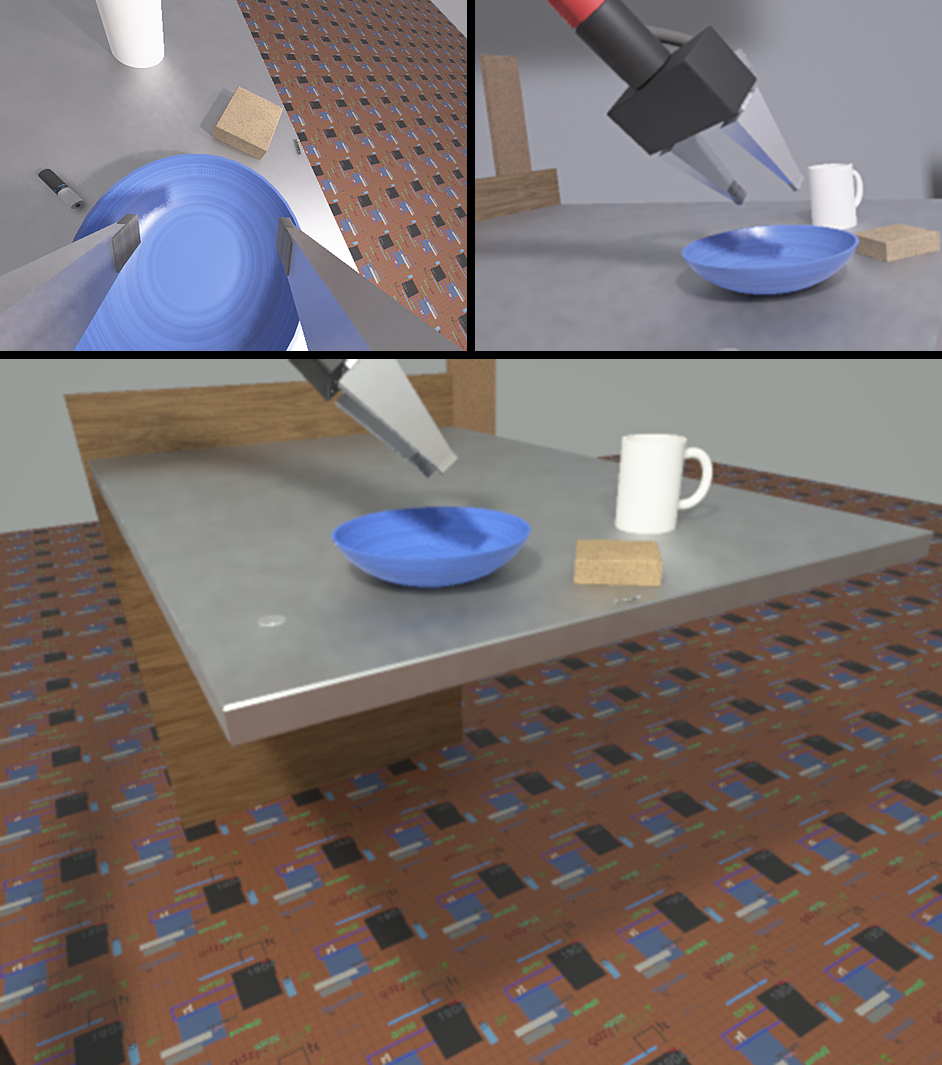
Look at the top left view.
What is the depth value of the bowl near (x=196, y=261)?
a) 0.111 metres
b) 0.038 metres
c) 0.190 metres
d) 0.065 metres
c
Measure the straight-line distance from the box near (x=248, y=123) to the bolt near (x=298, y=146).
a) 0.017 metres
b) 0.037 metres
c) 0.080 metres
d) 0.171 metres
c
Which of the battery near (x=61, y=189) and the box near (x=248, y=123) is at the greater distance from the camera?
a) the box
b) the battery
a
